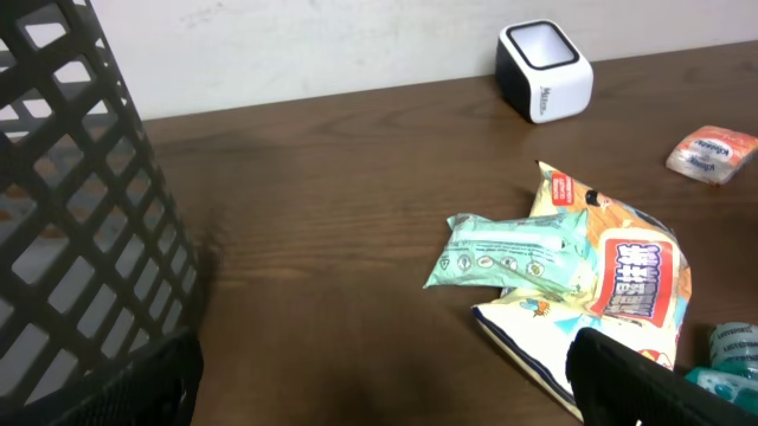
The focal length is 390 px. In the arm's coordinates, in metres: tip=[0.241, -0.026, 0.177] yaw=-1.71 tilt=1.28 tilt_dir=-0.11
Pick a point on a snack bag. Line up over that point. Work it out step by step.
Snack bag: pixel (712, 154)
Spot straight below the gripper: below the picture
Gap right in the picture ≈ 0.309 m
Gap up in the picture ≈ 0.263 m
Picture right, in the arm's axes = (cos(yaw), sin(yaw)) = (cos(-1.71), sin(-1.71)) = (-0.139, -0.990)
Picture up, in the arm's axes = (-sin(yaw), cos(yaw)) = (0.990, -0.139)
Move = gap right × picture right + gap up × picture up = 0.309 × (-0.139, -0.990) + 0.263 × (0.990, -0.139) = (0.217, -0.342) m
Goal = tip + move = (0.241, -0.026) + (0.217, -0.342) = (0.458, -0.368) m
Distance to move = √(0.217² + (-0.342)²) = 0.405 m
Lined up already (within 0.02 m)? 0.405 ≥ 0.02, so no
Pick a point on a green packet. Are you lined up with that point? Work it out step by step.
Green packet: pixel (525, 253)
Spot straight below the gripper: below the picture
Gap right in the picture ≈ 0.096 m
Gap up in the picture ≈ 0.142 m
Picture right, in the arm's axes = (cos(yaw), sin(yaw)) = (cos(-1.71), sin(-1.71)) = (-0.139, -0.990)
Picture up, in the arm's axes = (-sin(yaw), cos(yaw)) = (0.990, -0.139)
Move = gap right × picture right + gap up × picture up = 0.096 × (-0.139, -0.990) + 0.142 × (0.990, -0.139) = (0.127, -0.115) m
Goal = tip + move = (0.241, -0.026) + (0.127, -0.115) = (0.368, -0.141) m
Distance to move = √(0.127² + (-0.115)²) = 0.171 m
Lined up (within 0.02 m)? 0.171 ≥ 0.02, so no
